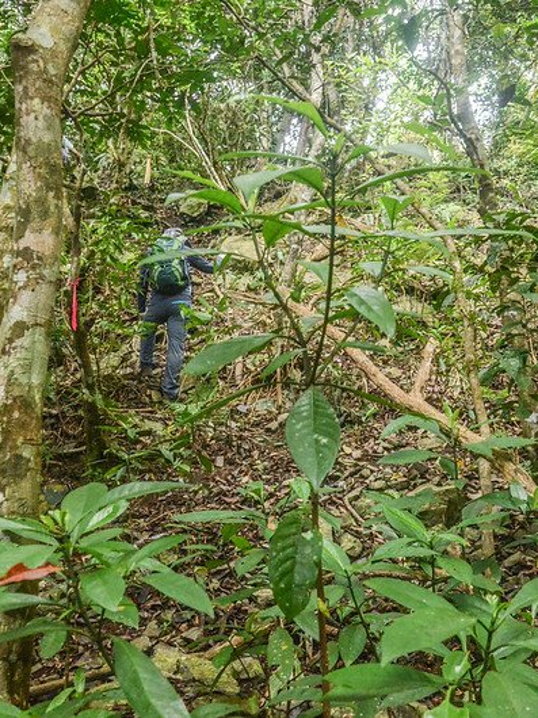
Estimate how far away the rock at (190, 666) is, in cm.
253.9
